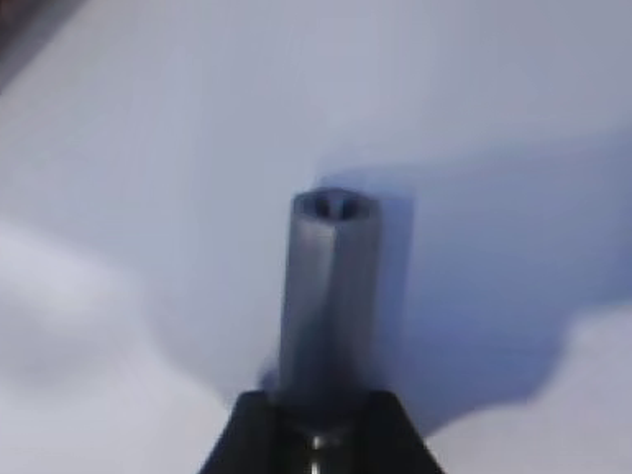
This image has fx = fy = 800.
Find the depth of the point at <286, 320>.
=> Around 10.3 cm.
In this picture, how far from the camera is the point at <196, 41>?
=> Roughly 9.6 cm from the viewpoint.
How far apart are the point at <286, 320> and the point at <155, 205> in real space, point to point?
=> Straight line: 2.3 cm.
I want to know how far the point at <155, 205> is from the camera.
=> Roughly 10.7 cm.
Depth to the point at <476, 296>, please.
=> About 10.8 cm.
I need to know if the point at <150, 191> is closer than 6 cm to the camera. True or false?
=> false
